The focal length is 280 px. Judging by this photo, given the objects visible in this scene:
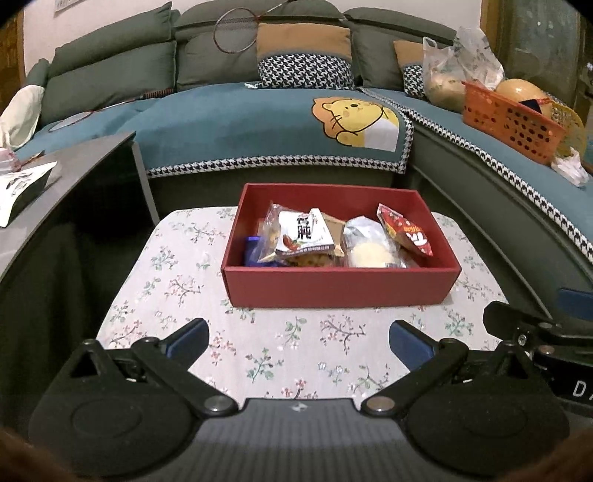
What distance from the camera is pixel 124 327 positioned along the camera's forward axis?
11.70 inches

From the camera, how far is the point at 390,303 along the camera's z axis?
33.0cm

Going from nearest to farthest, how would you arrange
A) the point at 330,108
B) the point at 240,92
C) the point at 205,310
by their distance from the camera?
the point at 205,310
the point at 330,108
the point at 240,92

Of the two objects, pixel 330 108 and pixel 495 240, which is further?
pixel 330 108

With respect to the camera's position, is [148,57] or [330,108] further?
[148,57]

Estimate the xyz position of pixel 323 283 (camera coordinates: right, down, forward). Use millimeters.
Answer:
(27, 30, 303)

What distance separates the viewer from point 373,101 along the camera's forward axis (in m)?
0.674

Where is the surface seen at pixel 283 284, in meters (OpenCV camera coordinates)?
(-0.017, 0.031, 0.304)

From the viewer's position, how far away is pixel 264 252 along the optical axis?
328 mm

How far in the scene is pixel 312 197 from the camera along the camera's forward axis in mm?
432

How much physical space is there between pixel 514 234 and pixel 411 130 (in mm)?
382

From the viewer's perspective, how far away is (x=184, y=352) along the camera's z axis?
0.357 feet

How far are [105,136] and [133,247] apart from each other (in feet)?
0.930

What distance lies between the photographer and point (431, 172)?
0.633 meters

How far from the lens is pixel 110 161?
0.422 meters

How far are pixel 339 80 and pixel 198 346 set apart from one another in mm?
999

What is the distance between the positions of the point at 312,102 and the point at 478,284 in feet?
1.776

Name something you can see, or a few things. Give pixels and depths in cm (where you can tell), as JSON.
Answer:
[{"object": "red packet", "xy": [406, 230], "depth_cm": 36.6}, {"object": "teal-covered corner sofa", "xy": [241, 125], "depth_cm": 57.5}, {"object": "floral cloth", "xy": [178, 281], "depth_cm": 36.1}, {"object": "clear-wrapped pale round cake", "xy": [370, 254]}, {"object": "red box", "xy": [337, 287], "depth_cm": 30.7}, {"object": "dark side table", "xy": [66, 174]}]
